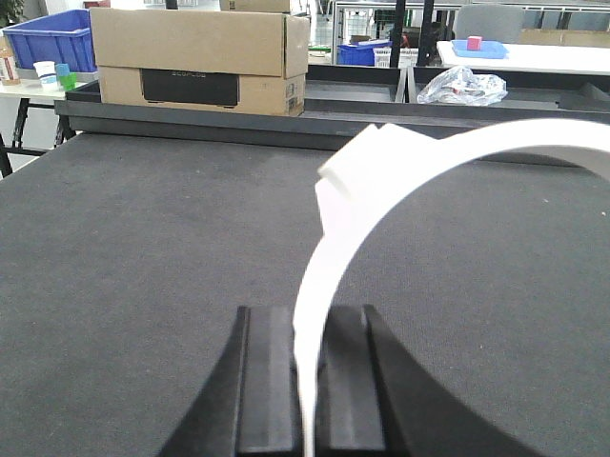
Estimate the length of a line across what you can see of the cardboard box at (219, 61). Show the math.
Physical size ≈ 51.0 cm
Endpoints: (95, 56), (307, 65)
Apparent size = √((307 − 95)² + (65 − 56)²) = 212 px
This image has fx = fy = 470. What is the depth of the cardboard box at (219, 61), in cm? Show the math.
Depth = focal length × physical size / apparent size = 470 × 51.0 / 212 = 113.1 cm
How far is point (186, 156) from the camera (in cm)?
108.8
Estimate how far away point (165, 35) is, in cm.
109.8
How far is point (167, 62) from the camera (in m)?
1.124
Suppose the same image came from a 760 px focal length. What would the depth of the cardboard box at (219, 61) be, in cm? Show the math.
Depth = focal length × physical size / apparent size = 760 × 51.0 / 212 = 182.8 cm
